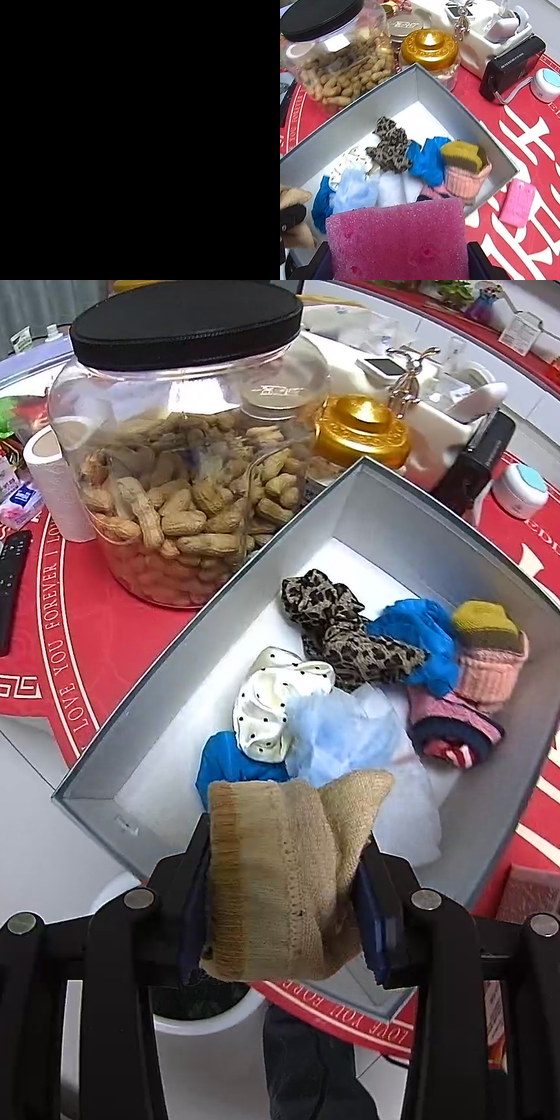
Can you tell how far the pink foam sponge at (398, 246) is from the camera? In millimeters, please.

94 mm.

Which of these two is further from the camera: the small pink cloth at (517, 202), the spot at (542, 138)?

The spot at (542, 138).

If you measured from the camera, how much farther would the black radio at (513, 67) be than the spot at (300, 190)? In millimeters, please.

163 mm.

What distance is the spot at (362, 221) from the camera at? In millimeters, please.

98 mm.

